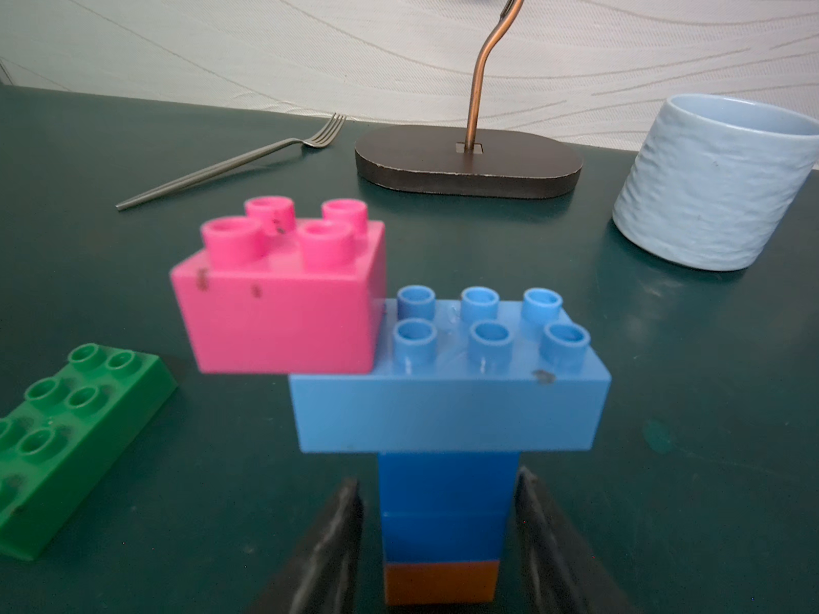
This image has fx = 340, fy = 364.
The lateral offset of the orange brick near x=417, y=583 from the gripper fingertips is 4 millimetres left.
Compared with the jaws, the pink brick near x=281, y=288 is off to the left.
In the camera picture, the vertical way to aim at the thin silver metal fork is up.
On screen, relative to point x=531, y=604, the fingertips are higher.
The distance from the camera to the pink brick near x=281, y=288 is 56 millimetres.
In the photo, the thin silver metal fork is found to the left of the gripper.
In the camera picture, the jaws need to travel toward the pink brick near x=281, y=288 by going up.
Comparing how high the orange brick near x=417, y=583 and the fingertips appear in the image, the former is lower.
